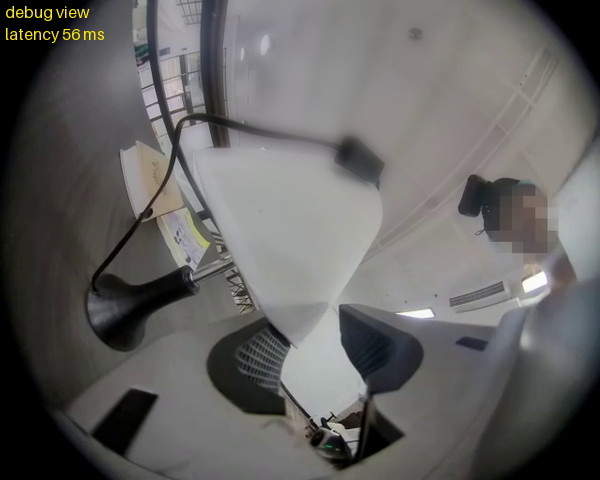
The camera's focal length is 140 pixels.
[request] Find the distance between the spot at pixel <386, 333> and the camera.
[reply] 6 cm
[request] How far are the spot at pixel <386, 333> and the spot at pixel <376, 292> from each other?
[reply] 429 cm
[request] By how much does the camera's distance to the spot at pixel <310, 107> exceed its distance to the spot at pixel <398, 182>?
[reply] 88 cm
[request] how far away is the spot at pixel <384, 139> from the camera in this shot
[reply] 213 cm
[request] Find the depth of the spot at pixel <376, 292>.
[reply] 358 cm
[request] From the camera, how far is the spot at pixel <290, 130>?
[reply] 426 cm
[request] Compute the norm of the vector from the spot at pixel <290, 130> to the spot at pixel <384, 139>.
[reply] 351 cm
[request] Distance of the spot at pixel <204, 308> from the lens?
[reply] 37 cm
